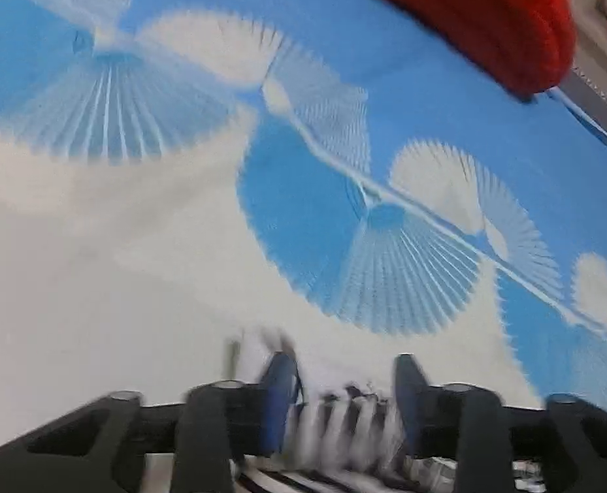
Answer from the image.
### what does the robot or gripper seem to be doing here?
maybe handling striped cloth

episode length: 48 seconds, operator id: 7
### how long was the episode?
48 seconds

### how far is it the spot at pixel (243, 401) to the bed at (35, 269)
about 21.7 cm

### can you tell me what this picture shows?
a tilted, slightly blurry view of blue and white fabric with fan-shaped patterns, with dark gripper parts and some black and white striped material at the bottom and something red at the top.

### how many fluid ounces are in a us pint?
there are 16 us fluid ounces in a us pint.

### Determine whether the bed at (35, 269) is positioned at a distance of less than 60 cm from the camera.
yes

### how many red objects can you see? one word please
one

